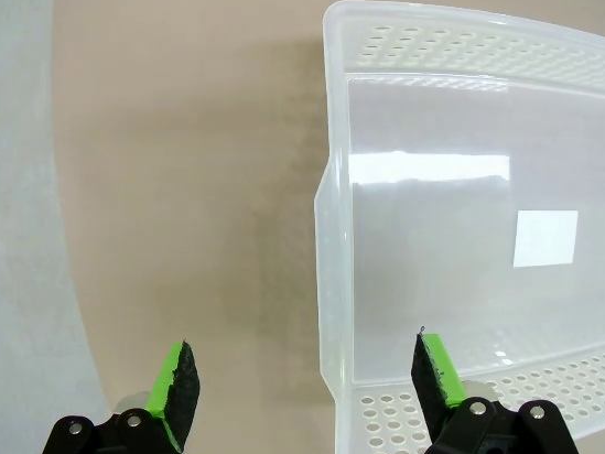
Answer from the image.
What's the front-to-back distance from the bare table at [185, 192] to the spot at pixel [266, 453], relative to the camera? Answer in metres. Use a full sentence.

Along the depth axis, the spot at pixel [266, 453] lies beyond the bare table at [185, 192] by 0.036 m.

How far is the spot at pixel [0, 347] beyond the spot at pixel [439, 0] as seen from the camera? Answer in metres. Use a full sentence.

Along the optical axis, the spot at pixel [0, 347] is offset behind the spot at pixel [439, 0] by 0.044 m.

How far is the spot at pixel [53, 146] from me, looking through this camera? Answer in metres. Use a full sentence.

The camera's distance to the spot at pixel [53, 146] comes out to 0.209 m.

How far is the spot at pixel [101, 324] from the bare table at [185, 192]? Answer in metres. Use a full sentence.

As the crow flies, the spot at pixel [101, 324] to the bare table at [185, 192] is 0.106 m.

